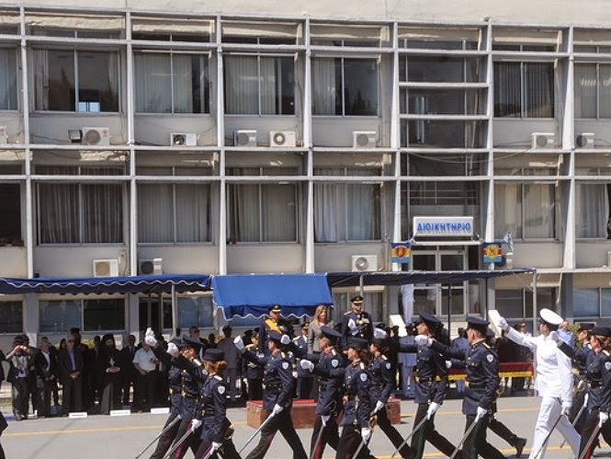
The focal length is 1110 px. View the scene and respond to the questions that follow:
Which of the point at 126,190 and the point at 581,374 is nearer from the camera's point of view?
the point at 581,374

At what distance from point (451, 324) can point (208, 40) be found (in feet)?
35.8

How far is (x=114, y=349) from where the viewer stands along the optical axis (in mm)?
24340

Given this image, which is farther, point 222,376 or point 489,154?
point 489,154

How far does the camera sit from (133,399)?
2430 centimetres

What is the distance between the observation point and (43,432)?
819 inches

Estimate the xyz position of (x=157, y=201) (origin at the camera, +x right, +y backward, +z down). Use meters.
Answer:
(-4.18, -31.84, -0.78)

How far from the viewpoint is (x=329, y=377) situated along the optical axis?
45.7 ft

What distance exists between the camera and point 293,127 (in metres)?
32.3

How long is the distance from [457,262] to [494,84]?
5.50m

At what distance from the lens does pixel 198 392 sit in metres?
13.8

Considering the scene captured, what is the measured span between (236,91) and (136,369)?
1076cm

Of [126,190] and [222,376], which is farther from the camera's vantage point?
[126,190]

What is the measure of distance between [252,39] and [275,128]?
105 inches

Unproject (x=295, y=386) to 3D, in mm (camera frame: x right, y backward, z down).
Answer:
(-137, -15056, 2126)

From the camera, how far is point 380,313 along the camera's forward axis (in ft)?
110

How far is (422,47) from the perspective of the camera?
33318 mm

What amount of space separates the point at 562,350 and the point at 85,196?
775 inches

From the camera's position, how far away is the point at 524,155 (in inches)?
1319

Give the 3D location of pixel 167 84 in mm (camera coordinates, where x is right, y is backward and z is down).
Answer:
(-3878, -31795, -4090)

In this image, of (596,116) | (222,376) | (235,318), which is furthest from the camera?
(596,116)

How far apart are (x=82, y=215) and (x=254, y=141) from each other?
5.21m

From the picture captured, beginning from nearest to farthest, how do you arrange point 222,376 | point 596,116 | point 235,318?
point 222,376 → point 235,318 → point 596,116
